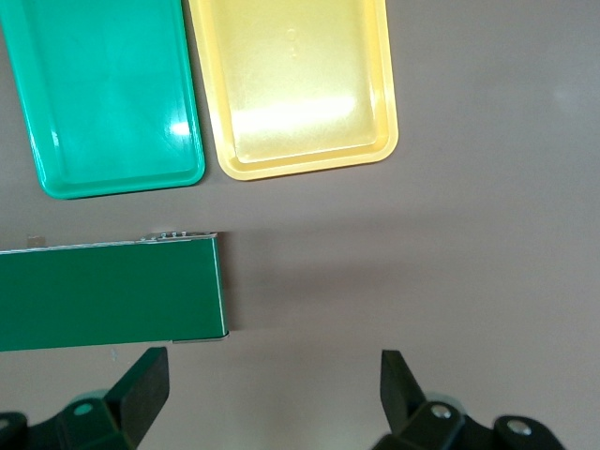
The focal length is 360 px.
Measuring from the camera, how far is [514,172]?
55.5 cm

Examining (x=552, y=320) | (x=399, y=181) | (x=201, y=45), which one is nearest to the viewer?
(x=201, y=45)

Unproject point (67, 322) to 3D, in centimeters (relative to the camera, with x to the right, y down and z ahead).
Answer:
(-34.6, 14.0, 52.8)

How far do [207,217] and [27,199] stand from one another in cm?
28.7

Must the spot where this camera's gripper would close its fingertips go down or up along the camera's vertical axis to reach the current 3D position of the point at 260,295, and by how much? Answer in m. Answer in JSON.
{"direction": "down", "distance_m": 0.053}

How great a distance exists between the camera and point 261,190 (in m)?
0.563

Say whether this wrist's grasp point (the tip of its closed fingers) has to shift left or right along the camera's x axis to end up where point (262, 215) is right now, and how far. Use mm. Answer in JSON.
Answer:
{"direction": "left", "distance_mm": 51}

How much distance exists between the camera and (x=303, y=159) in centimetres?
54.5

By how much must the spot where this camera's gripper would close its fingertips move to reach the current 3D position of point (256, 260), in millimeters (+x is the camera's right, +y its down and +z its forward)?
(-63, -6, 418)

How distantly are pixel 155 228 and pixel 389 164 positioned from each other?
0.380m

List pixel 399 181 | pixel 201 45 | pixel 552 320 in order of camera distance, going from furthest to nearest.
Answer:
pixel 552 320 → pixel 399 181 → pixel 201 45

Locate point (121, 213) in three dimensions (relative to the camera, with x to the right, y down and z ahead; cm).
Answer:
(-28.6, -2.1, 57.0)

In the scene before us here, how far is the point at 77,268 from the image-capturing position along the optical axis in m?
0.516

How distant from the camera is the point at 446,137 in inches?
21.51

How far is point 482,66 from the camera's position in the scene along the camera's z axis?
0.529 metres

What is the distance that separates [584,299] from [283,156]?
0.542 m

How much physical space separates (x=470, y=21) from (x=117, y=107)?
21.03 inches

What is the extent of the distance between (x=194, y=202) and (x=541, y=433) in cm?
53.5

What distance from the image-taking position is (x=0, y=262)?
20.27 inches

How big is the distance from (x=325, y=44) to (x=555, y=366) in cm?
64.4

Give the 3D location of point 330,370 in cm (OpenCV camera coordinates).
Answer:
(4.8, 24.5, 61.4)

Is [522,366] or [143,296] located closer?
[143,296]

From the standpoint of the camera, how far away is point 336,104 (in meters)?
0.540

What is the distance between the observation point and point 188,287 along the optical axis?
523mm

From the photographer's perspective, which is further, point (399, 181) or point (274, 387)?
point (274, 387)

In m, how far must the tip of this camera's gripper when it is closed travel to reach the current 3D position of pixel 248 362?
0.487

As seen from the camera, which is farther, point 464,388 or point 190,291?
point 464,388
